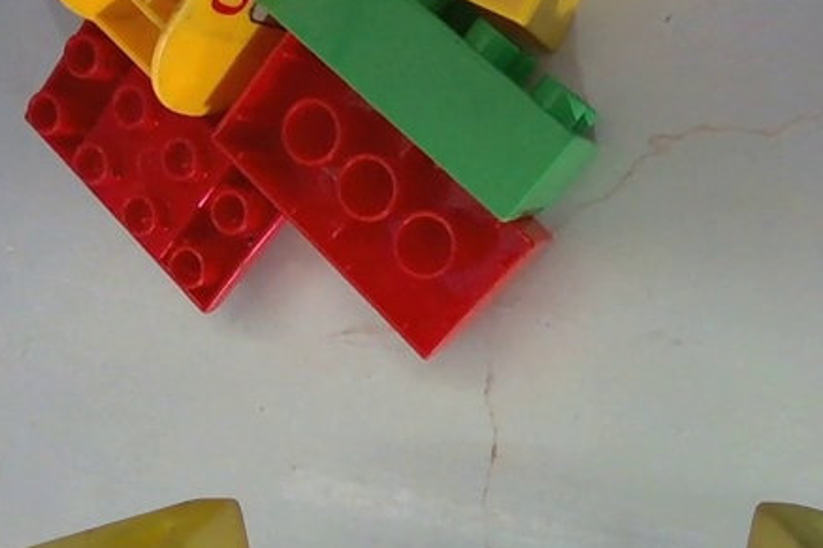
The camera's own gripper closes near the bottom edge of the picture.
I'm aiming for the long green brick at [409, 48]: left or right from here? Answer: It's left for the long green brick at [409, 48].
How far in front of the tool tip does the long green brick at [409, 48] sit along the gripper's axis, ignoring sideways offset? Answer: Roughly 6.2 centimeters.
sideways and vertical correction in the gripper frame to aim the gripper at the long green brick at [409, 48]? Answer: Shift 1.5 centimeters to the left and 5.0 centimeters up.
